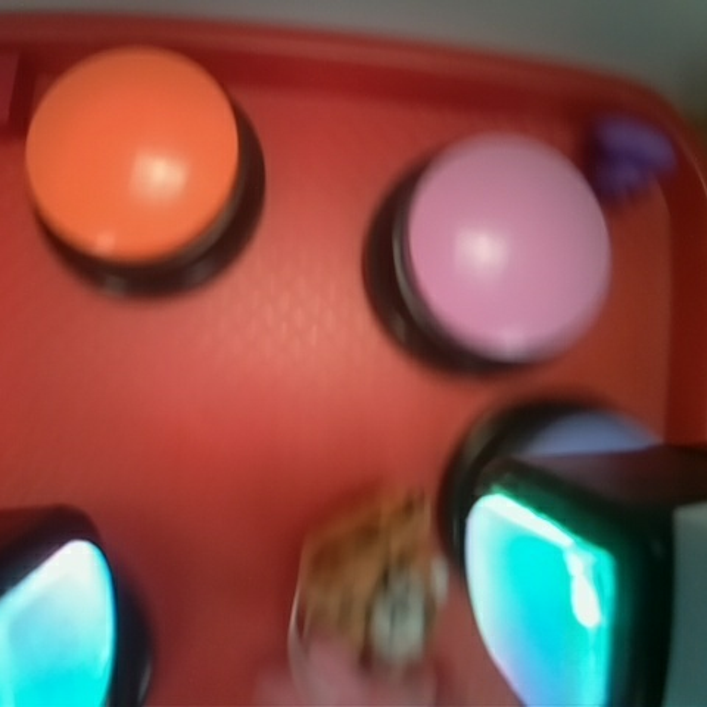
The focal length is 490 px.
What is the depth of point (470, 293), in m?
0.151
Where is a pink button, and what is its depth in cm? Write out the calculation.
Position in the image: (505, 224)
Opposite edges: (508, 134), (508, 361)
Size in the image = 361 - 134 = 227 px
True size ≈ 7.5 cm
Depth = focal length * true size / size in the image = 490 * 7.5 / 227 = 16.2 cm
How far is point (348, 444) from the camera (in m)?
0.178
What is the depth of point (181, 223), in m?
0.150
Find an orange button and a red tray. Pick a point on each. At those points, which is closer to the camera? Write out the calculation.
Orange button: pixel (133, 140), depth ≈ 15.0 cm
Red tray: pixel (211, 419), depth ≈ 17.6 cm
Comparison: 15.0 < 17.6
Answer: orange button
